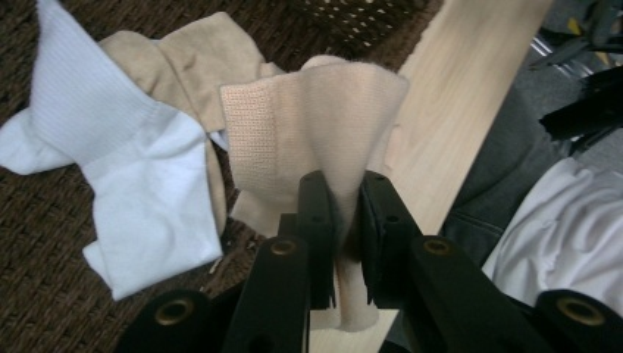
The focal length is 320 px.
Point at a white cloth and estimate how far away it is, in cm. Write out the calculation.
Position in the image: (132, 141)
Opposite edges: (39, 44), (194, 266)
Size in pixels = sqrt((194 - 39)^2 + (266 - 44)^2) = 271 px
Actual size ≈ 17.5 cm
Distance from the camera = focal length * actual size / size in pixels = 320 * 17.5 / 271 = 20.7 cm
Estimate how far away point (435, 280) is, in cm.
6.1
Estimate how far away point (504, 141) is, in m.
0.413
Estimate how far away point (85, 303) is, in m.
0.231
